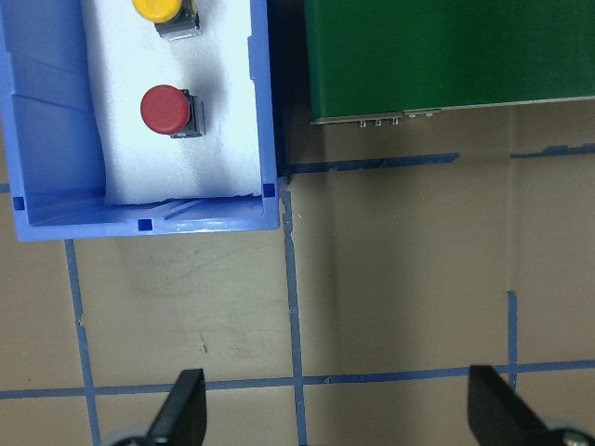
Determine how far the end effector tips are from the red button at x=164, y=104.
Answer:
10.8 in.
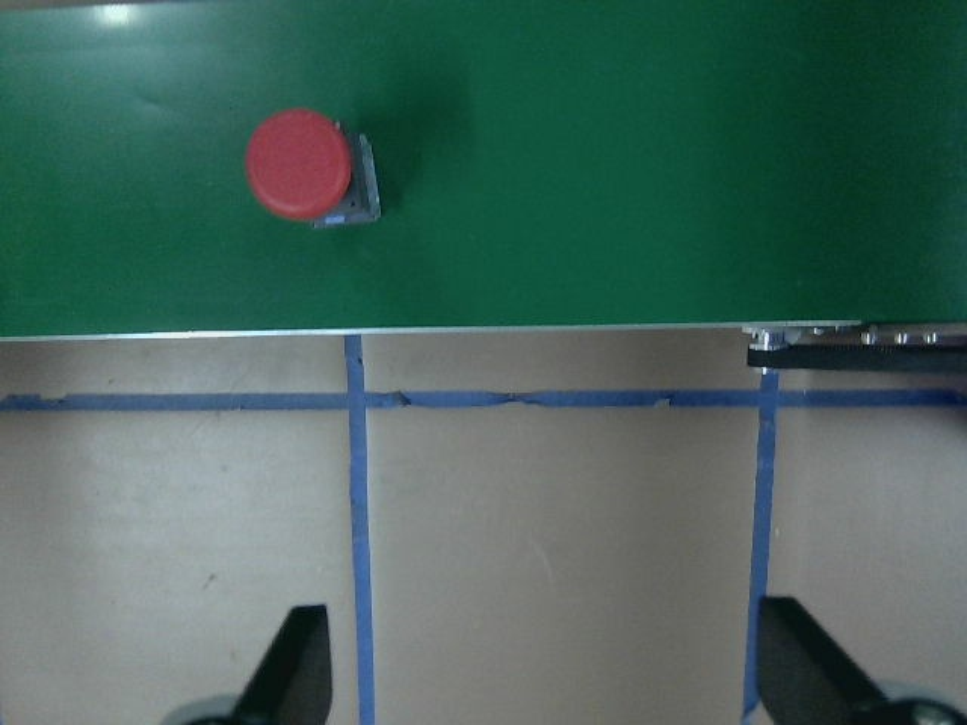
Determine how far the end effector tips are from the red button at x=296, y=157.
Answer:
7.3 in.
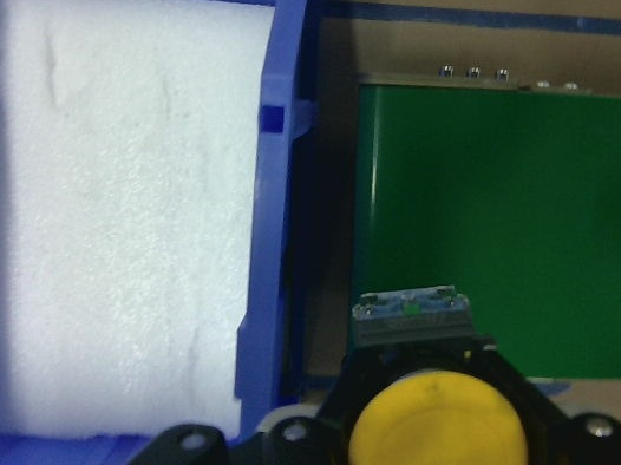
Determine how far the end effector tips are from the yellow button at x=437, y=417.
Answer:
1.7 in.
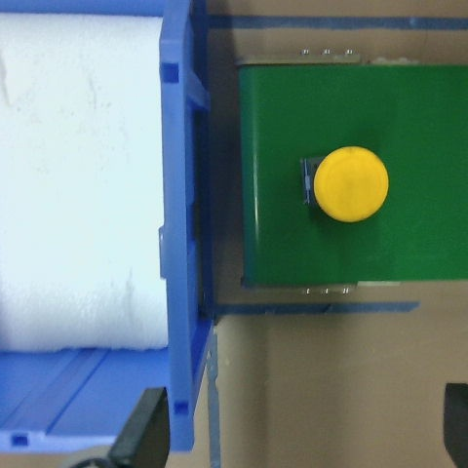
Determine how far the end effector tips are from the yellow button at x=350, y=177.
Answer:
5.7 in.
